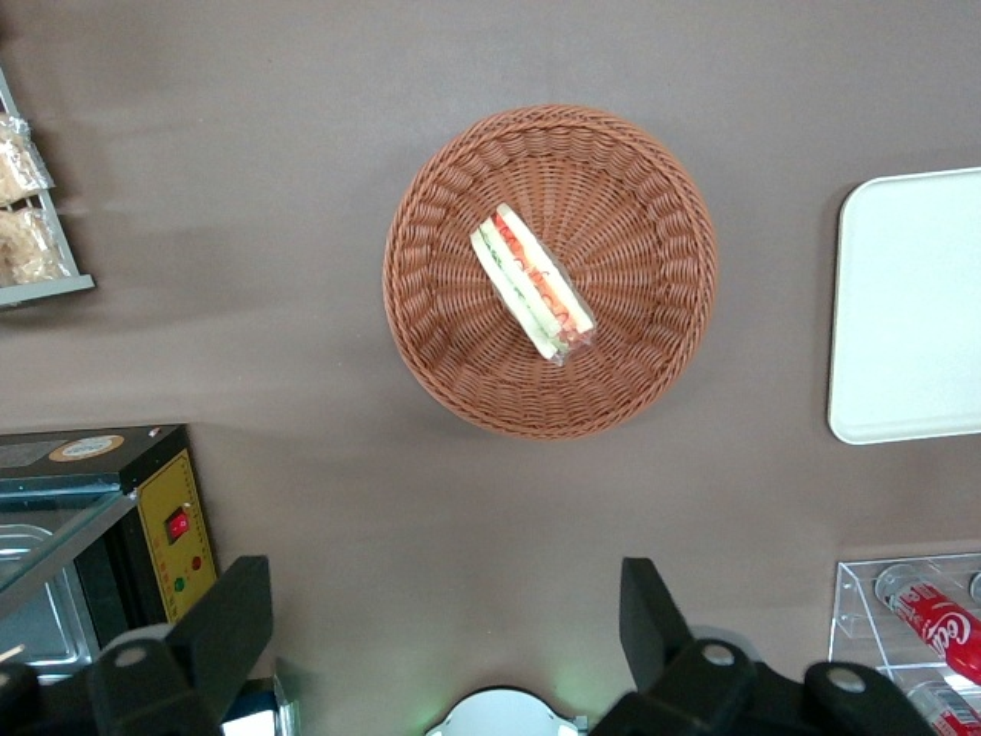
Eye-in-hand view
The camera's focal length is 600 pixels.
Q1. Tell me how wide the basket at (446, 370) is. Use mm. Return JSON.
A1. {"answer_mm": 289}

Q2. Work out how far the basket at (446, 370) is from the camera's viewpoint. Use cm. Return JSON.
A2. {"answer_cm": 56.7}

